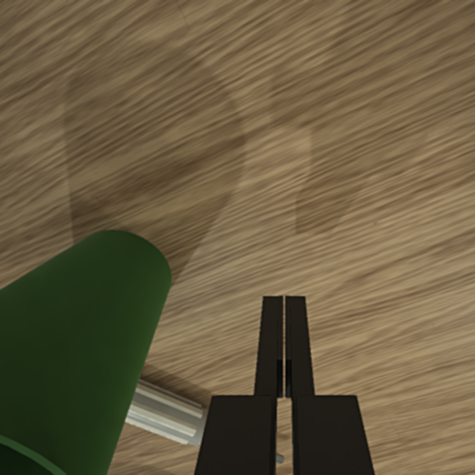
1. find the forward offset of the screwdriver at (169, 415) from the fingertips along the approach axis
(in centimetres) Roughly is fine. Answer in a sentence.
The approach-axis offset between the TCP and the screwdriver at (169, 415) is 3 centimetres.
2. In the gripper's camera frame: up or down to point at the screwdriver at (169, 415)? Answer in a sentence.
In this camera frame, the fingers aim at the screwdriver at (169, 415) once they move down.
3. How far to go forward till I'm level with the surface at (131, 217)? (in centimetres) Roughly is fine. Answer in a sentence.
Looking down the gripper's axis, the fingertips are behind the surface at (131, 217) by 4 centimetres.
4. Which side would I find the cup at (25, 370) on relative to my fingers, left or right? Answer in a sentence.
With the gripper as reference, the cup at (25, 370) sits to the left.
5. fingertips to the surface at (138, 116) under 5.2 centimetres? Reply YES or NO.
NO
6. Do we move right or left to line up with the screwdriver at (169, 415)? Answer in a sentence.
Relative to my fingers, the screwdriver at (169, 415) is on my left.
7. Is the gripper lined up with the surface at (131, 217) to within 4.3 centimetres? Reply YES or NO.
NO
8. Compute the depth of the cup at (25, 370) in camera coordinates. (in centimetres) Roughly is fine. Answer in a sentence.
The camera sees the cup at (25, 370) at a depth of 8 centimetres.
